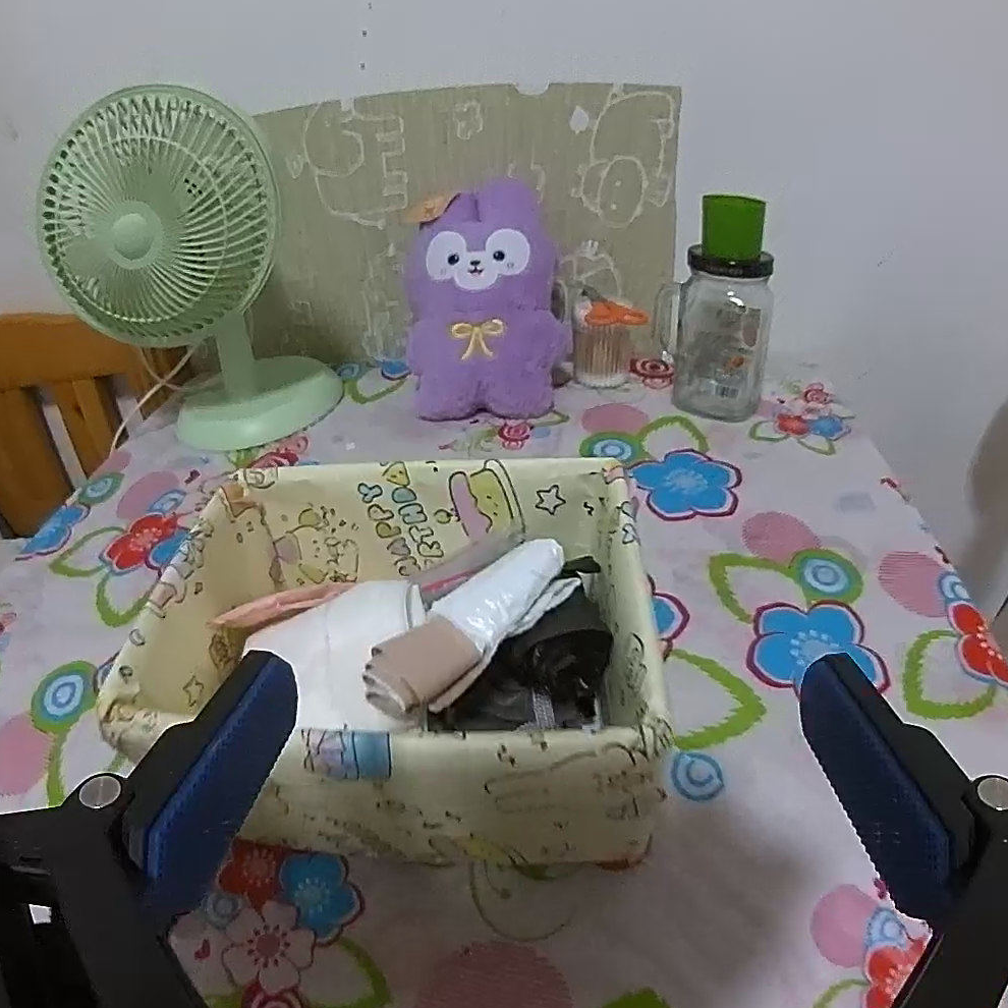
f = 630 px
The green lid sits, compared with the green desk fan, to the right in the photo.
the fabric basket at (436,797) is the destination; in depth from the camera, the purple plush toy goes closer
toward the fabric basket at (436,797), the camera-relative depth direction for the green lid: closer
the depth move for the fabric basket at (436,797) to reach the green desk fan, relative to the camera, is farther
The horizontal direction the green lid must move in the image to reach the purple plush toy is left.
